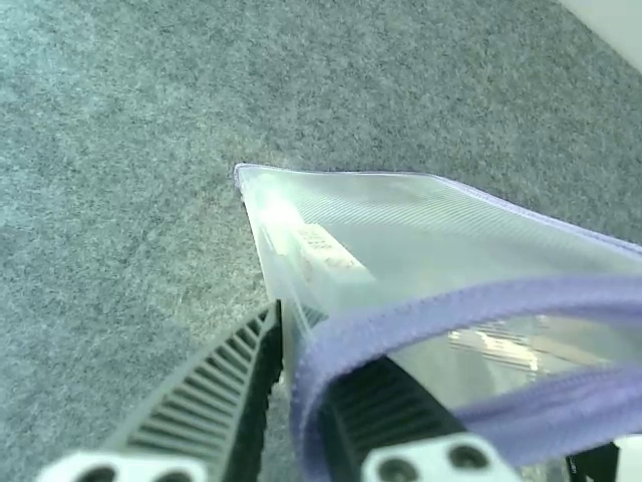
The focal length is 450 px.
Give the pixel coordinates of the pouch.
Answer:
(401, 251)

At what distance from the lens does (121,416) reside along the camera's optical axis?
0.250m

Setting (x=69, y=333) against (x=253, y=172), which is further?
(x=253, y=172)

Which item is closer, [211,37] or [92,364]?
[92,364]

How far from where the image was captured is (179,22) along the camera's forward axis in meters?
0.284

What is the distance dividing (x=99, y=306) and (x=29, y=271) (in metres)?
0.040

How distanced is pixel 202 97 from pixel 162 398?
229mm

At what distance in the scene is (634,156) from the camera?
38.2cm

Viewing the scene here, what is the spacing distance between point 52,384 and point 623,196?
1.406 ft

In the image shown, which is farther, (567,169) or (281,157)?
(567,169)

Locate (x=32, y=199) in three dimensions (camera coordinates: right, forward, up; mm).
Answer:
(-157, 249, 23)

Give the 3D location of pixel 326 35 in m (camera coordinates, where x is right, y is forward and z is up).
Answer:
(0.005, 0.312, 0.141)

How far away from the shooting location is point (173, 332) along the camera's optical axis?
26.2 cm

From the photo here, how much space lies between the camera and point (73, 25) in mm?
266

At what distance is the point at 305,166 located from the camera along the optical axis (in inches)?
11.68

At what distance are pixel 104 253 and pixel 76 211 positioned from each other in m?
0.028

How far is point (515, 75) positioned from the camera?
355 mm

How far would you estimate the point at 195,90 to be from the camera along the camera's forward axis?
0.924ft
